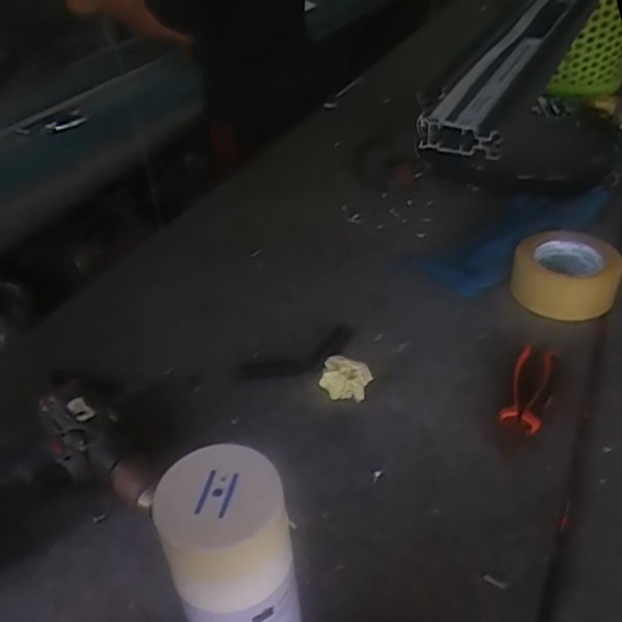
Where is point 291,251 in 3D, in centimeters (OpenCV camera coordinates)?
(-2.6, -8.1, 82.9)

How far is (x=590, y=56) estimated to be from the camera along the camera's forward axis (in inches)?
43.42

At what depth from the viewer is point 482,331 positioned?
66.7 centimetres

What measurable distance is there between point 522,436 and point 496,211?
0.40 metres

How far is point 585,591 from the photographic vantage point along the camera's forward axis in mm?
446

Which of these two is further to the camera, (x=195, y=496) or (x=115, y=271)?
(x=115, y=271)

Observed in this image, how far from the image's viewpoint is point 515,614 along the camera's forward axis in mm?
436

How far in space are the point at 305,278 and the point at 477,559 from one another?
419mm

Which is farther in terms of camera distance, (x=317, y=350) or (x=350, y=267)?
(x=350, y=267)

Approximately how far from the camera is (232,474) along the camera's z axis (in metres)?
0.30

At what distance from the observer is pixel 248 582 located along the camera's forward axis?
29.3 centimetres

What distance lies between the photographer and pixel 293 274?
805 millimetres

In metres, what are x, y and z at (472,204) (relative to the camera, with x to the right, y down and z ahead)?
(0.239, -0.157, 0.906)

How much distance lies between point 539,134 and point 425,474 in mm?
767

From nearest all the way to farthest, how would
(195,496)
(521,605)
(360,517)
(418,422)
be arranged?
1. (195,496)
2. (521,605)
3. (360,517)
4. (418,422)

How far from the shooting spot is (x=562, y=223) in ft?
2.65

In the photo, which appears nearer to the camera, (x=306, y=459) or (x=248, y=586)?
(x=248, y=586)

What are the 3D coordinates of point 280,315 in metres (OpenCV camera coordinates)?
(-0.036, 0.006, 0.721)

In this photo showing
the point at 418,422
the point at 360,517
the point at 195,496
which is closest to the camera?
the point at 195,496

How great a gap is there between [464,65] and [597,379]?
0.33 metres

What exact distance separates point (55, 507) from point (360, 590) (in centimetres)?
27.3

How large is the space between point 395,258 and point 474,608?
0.45 meters

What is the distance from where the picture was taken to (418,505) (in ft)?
1.67
